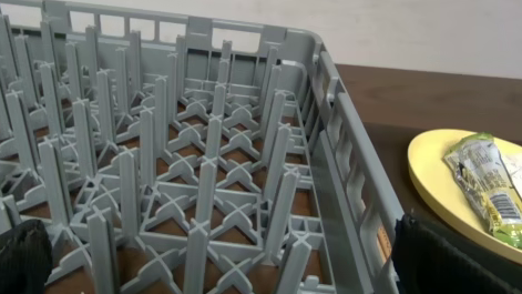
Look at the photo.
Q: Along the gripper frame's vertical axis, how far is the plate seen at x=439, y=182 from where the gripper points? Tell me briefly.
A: Go 6.1 in down.
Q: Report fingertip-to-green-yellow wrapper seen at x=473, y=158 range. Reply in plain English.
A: Straight-line range from the fingertips to the green-yellow wrapper: 14.8 in.
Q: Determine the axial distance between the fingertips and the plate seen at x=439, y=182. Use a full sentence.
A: Along the gripper's pointing direction, the plate lies ahead of the fingertips by 8.8 in.
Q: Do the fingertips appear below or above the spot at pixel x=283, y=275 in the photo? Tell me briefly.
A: The fingertips appear above the spot at pixel x=283, y=275 in the photo.
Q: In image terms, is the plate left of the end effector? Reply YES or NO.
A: NO
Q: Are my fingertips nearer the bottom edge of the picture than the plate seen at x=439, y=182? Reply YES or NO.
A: YES.
